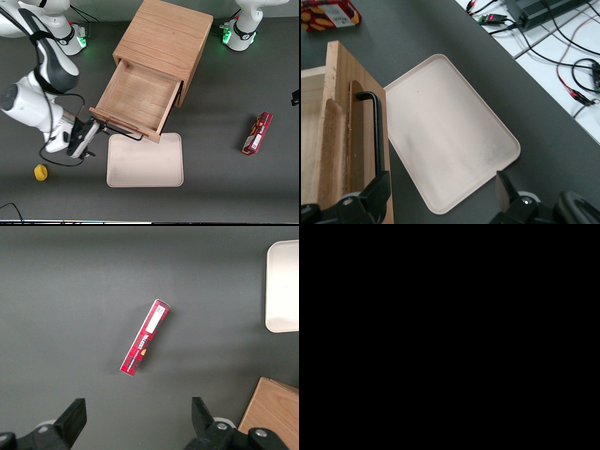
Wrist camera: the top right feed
Checking: how far is the handle at (378, 135) from my camera right now?
Answer: 23 centimeters
depth from camera for the spot at pixel (577, 183)
Answer: 41 centimeters
Distance, the spot at pixel (511, 102) to the handle at (378, 135)?
Answer: 36 centimeters
Looking at this photo, is the spot at pixel (344, 63) farther from the camera than the spot at pixel (468, 154)?
Answer: no
From where this photo was taken, how far away is the spot at pixel (585, 157)?
Answer: 42 centimeters
What's the range from the camera to the spot at pixel (511, 102)?
Answer: 49 centimeters
